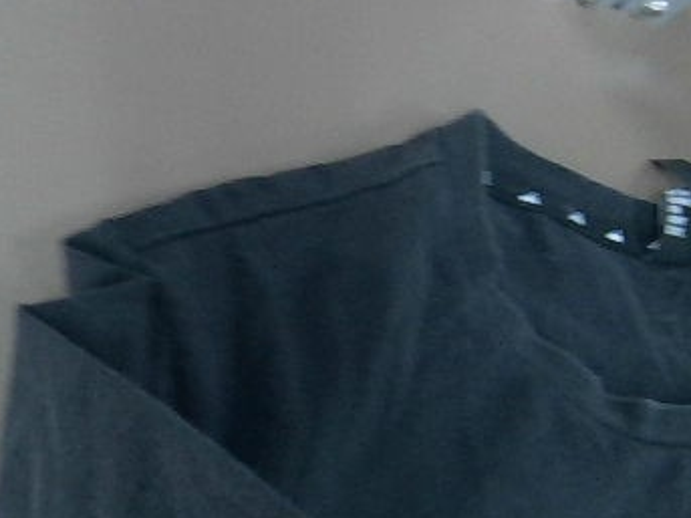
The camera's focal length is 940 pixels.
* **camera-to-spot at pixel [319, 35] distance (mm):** 321
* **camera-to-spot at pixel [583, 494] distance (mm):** 302
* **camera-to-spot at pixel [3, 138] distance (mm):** 269
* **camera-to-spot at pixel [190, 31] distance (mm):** 305
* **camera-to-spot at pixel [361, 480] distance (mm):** 270
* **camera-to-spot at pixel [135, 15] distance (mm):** 300
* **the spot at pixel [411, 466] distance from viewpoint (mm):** 279
